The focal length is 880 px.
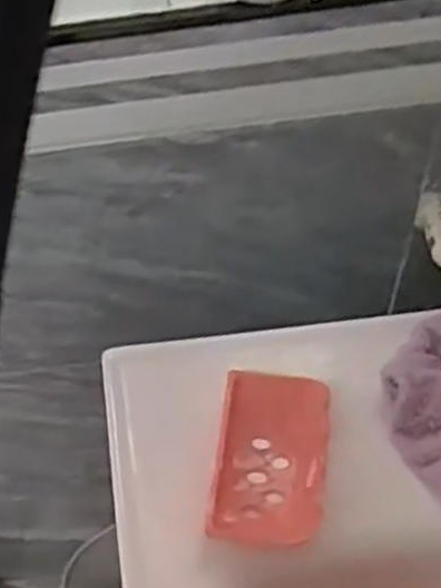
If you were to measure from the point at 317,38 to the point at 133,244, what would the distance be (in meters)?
0.256

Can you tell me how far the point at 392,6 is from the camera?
694 mm

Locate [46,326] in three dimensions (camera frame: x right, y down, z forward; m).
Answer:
(-0.183, 0.035, 0.921)

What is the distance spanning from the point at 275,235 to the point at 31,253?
23.5 cm

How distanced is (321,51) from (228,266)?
0.848ft

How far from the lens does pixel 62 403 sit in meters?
1.036

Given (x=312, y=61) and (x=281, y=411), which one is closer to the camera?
(x=281, y=411)

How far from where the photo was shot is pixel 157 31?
2.228ft

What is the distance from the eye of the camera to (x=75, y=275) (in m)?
0.867

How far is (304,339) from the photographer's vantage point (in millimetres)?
691

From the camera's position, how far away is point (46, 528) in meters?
1.291

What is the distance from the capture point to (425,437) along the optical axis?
61.8cm

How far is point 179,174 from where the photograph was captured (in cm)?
78.0

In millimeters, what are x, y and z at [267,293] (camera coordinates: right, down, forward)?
(49, 1, 941)

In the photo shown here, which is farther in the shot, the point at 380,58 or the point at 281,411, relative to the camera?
the point at 380,58

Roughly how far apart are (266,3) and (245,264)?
291mm

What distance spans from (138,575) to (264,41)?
16.02 inches

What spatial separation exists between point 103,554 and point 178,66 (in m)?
0.801

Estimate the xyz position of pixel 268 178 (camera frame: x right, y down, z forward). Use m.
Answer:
(0.042, -0.101, 0.809)

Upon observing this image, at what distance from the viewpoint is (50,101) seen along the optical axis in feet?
2.308
